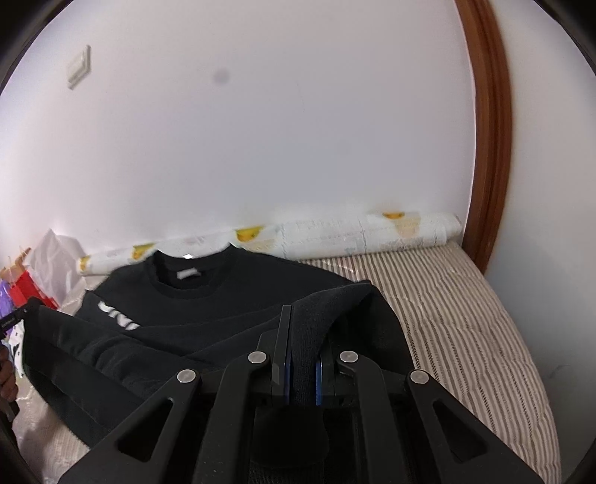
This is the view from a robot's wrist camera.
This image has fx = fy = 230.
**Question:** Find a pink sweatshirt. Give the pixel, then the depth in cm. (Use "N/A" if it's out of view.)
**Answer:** N/A

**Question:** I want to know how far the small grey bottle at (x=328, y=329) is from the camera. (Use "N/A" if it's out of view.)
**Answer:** N/A

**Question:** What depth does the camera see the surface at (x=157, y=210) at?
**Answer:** 37.6 centimeters

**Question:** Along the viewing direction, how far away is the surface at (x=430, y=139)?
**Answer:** 30.6 centimeters

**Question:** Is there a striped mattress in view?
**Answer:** yes

